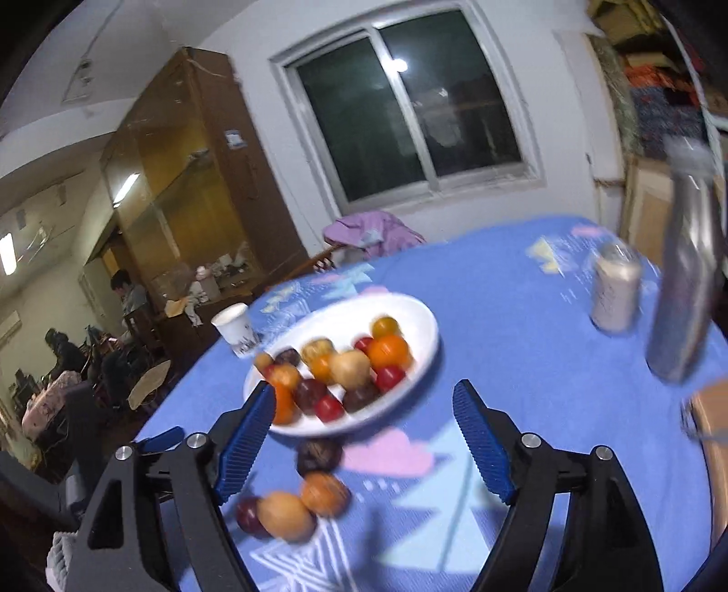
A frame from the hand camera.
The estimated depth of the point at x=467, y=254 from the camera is 20.8 in.
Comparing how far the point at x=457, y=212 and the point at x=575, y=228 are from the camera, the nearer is the point at x=575, y=228.
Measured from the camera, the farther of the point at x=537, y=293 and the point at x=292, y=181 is the point at x=292, y=181.
